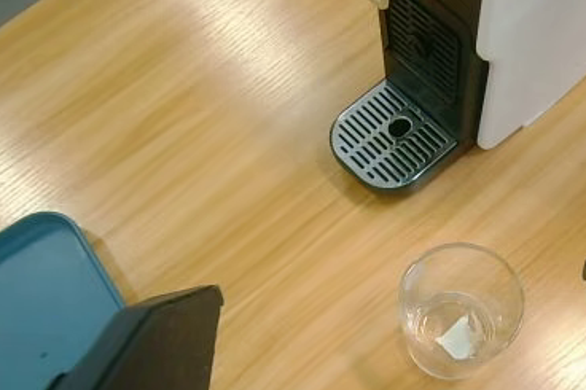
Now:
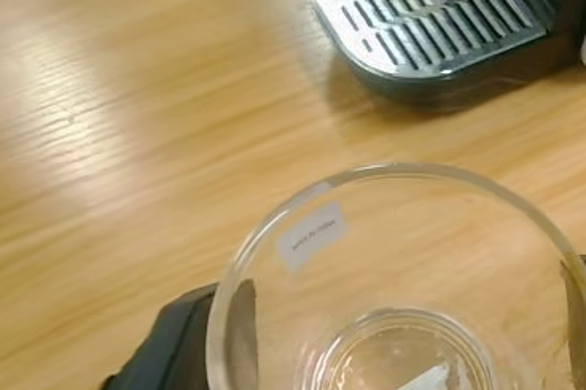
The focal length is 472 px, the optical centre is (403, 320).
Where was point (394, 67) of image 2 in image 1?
[386, 183]
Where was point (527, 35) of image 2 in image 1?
[448, 147]
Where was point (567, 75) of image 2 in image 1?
[472, 152]
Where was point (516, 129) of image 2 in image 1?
[454, 190]
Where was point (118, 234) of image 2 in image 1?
[272, 300]
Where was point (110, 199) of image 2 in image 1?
[261, 283]
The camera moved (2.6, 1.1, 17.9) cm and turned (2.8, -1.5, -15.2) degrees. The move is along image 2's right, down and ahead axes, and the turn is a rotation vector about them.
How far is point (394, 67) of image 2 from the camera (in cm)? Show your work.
In image 1: (386, 183)
Lens distortion: small
Without the rotation = (386, 183) rotated by (-2.8, 1.5, 15.2) degrees = (431, 209)
Disparity in y = 209 − 67 = 142 px
Pixels from centre = 209 − 320 = -111 px
Depth = (focal length × move down − pixels from centre × move ahead) / disparity = (472 × 1.1 − (-111) × 17.9) / 142 = (519.2 − (-1986.9)) / 142 = 2506.1 / 142 = 17.6 cm
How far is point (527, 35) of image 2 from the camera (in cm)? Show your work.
In image 1: (448, 147)
Lens distortion: small
Without the rotation = (448, 147) rotated by (-2.8, 1.5, 15.2) degrees = (500, 191)
Disparity in y = 191 − 35 = 156 px
Pixels from centre = 191 − 320 = -129 px
Depth = (focal length × move down − pixels from centre × move ahead) / disparity = (472 × 1.1 − (-129) × 17.9) / 156 = (519.2 − (-2309.1)) / 156 = 2828.3 / 156 = 18.1 cm
